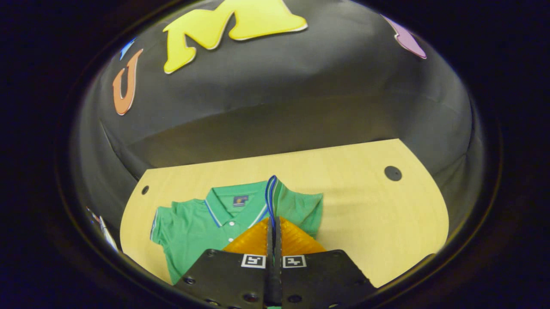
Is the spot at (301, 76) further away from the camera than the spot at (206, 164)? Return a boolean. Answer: false
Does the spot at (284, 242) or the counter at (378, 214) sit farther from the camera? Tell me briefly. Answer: the counter at (378, 214)
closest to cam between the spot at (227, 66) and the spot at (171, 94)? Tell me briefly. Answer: The closer one is the spot at (227, 66).
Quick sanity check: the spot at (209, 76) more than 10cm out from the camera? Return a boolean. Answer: true
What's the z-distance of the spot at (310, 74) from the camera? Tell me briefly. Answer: Close to 20.7cm.
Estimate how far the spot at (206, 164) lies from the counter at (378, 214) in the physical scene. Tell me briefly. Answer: roughly 50.8cm
